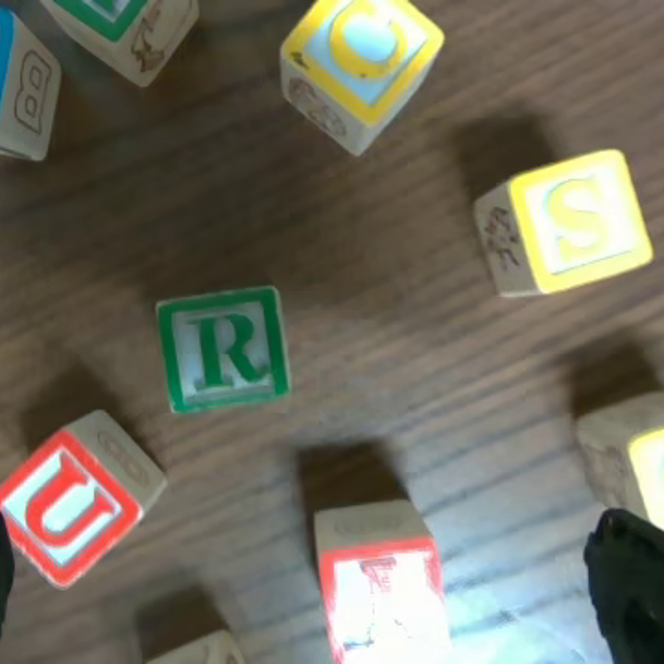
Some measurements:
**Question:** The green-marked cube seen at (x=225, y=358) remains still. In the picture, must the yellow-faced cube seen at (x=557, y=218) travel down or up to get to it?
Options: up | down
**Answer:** down

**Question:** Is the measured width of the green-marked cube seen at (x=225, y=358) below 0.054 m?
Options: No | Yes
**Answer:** Yes

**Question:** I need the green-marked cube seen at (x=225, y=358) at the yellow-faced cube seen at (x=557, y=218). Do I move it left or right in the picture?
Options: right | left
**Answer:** right

